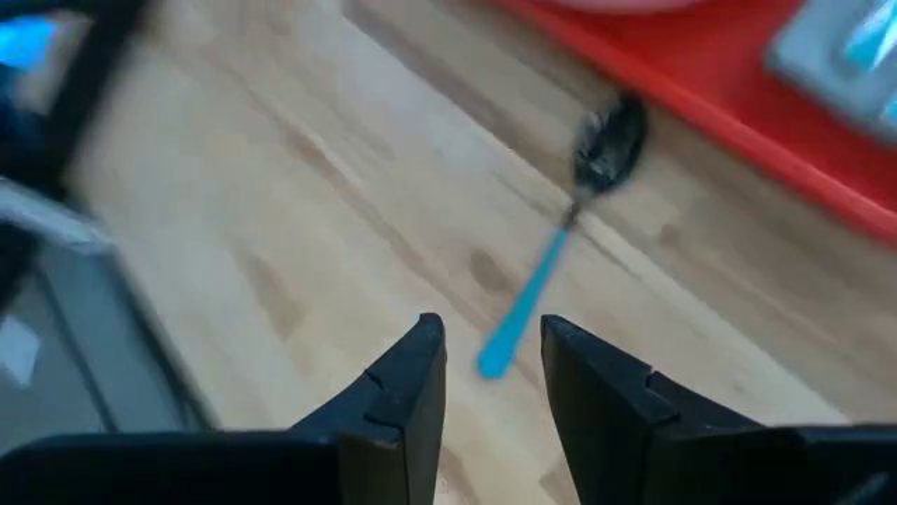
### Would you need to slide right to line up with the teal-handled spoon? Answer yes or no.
Yes.

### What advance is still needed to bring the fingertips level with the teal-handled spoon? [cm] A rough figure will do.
16 cm.

